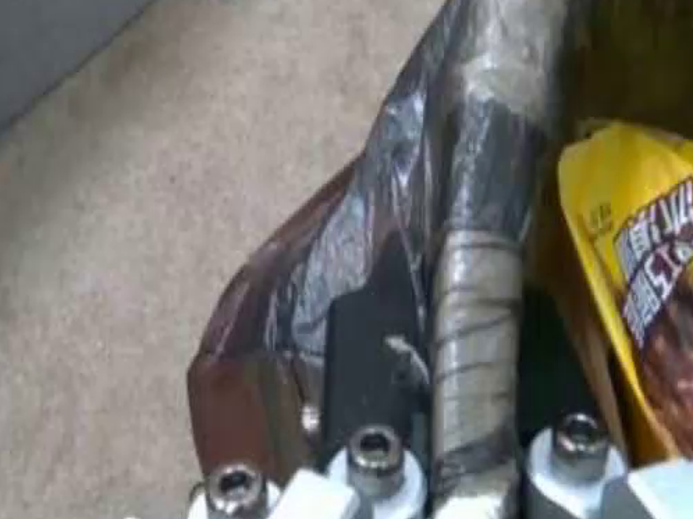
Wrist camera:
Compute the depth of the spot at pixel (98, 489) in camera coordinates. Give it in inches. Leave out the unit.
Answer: 16.9
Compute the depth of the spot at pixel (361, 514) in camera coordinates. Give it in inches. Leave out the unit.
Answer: 3.2
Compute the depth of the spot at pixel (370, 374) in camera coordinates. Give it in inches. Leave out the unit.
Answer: 4.3
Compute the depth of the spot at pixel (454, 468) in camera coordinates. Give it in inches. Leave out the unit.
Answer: 3.6
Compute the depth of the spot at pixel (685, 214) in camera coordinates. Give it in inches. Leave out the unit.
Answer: 8.4
